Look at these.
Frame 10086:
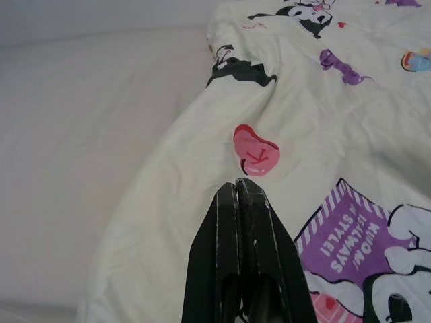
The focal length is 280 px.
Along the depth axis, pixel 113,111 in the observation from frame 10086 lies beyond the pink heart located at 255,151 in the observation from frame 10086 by 138 millimetres.
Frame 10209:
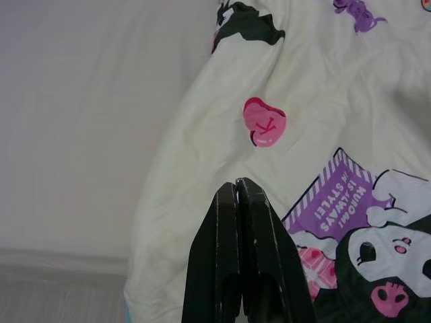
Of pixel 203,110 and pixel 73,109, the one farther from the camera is pixel 73,109.
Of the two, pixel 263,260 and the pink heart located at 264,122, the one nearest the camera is pixel 263,260.
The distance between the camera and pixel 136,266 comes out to 311 millimetres.
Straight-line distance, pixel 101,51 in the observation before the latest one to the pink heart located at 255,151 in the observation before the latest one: 650 millimetres.
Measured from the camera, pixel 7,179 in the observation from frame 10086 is 362 millimetres away.
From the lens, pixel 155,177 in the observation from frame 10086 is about 283 millimetres away.
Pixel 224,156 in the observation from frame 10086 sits 303 millimetres from the camera.
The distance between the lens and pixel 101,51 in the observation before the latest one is 763 millimetres.
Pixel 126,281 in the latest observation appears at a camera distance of 330 millimetres.
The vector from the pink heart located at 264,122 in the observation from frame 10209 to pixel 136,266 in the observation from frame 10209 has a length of 235 millimetres.
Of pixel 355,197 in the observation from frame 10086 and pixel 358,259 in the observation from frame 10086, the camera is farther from pixel 355,197 in the observation from frame 10086.
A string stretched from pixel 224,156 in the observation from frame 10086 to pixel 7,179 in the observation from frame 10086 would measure 294 millimetres.
